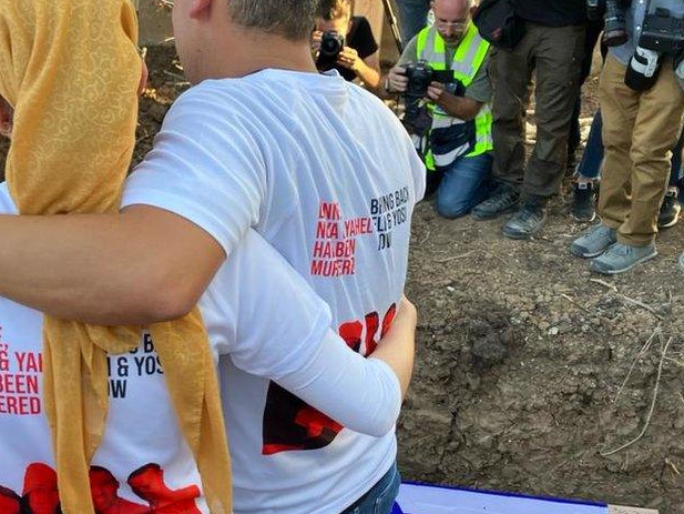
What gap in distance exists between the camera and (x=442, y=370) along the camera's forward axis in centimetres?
376

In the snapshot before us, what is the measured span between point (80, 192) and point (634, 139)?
2981 millimetres

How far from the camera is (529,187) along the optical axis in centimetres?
415

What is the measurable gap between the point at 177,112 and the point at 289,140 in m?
0.15

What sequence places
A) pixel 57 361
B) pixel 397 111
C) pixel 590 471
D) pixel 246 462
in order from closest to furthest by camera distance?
1. pixel 57 361
2. pixel 246 462
3. pixel 590 471
4. pixel 397 111

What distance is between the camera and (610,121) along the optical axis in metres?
3.73

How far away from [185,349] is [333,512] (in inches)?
20.1

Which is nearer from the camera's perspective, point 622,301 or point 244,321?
point 244,321

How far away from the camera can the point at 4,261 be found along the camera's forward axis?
3.38ft

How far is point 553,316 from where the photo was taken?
146 inches

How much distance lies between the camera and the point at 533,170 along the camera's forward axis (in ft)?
13.5

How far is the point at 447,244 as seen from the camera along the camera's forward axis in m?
4.20

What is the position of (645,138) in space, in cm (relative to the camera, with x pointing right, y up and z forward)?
(117, 46, 357)

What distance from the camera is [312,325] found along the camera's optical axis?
3.87 ft

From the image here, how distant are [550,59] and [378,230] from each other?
8.99 feet

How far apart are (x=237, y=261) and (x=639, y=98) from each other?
2890 millimetres

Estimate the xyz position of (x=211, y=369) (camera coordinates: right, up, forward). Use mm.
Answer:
(-162, -139, 1136)

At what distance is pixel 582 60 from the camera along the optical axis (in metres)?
3.98

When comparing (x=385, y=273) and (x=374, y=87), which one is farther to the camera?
(x=374, y=87)

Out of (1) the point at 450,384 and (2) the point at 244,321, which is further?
(1) the point at 450,384

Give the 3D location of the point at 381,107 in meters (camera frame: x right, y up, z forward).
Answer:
(0.06, 0.24, 1.47)

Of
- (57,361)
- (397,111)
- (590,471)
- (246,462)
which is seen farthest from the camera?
(397,111)

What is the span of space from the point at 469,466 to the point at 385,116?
2600 mm
